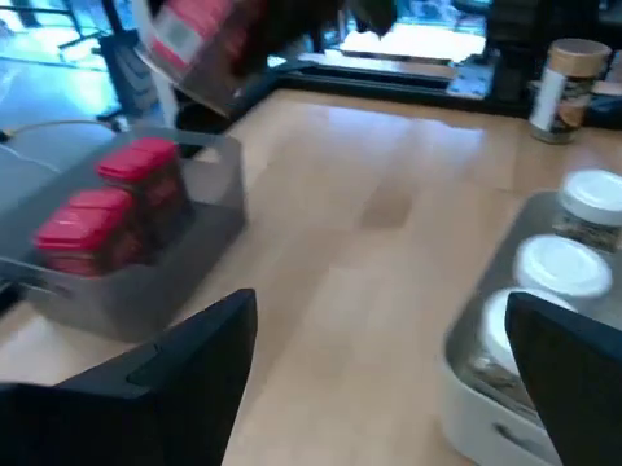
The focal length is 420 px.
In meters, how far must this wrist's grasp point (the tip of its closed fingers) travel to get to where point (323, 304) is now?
0.24

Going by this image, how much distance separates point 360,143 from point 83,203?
1.112 ft

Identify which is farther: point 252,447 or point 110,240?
point 110,240

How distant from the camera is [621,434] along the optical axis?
6.5cm

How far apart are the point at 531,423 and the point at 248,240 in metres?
0.30

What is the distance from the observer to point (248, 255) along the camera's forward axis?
0.40m

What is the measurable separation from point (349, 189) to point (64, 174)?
0.906 feet

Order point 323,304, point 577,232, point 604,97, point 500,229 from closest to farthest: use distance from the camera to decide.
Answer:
1. point 577,232
2. point 323,304
3. point 500,229
4. point 604,97

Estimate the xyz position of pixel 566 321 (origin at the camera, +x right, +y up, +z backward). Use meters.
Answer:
(0.052, -0.018, -0.081)

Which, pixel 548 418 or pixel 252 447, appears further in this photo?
pixel 252 447

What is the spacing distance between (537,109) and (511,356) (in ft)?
1.45

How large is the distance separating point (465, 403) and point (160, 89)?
4.731ft

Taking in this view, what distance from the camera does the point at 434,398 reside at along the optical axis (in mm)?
279

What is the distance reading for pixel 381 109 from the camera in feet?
2.05

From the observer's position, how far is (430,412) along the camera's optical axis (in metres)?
0.27

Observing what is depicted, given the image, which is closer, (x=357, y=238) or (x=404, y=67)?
(x=357, y=238)

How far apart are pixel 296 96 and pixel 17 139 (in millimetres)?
2619

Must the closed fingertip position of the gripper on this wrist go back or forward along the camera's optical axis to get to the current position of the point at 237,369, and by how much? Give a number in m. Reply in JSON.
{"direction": "back", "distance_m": 0.017}

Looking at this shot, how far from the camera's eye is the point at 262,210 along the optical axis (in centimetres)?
45.4

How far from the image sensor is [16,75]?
11.134 ft

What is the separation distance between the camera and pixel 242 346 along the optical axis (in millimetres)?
94

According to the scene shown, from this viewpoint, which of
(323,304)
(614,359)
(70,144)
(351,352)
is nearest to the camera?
(614,359)

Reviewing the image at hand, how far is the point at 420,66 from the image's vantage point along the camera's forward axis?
28.25 inches

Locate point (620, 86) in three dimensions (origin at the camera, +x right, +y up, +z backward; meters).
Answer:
(0.467, 0.222, -0.606)

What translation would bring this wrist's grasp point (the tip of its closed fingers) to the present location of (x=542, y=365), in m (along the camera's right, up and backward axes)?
(0.033, -0.008, 0.023)

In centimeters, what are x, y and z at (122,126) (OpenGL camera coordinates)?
(-116.4, 66.2, -265.8)

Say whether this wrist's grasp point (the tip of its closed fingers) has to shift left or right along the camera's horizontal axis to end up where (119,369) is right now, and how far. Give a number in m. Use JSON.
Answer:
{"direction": "left", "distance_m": 0.045}
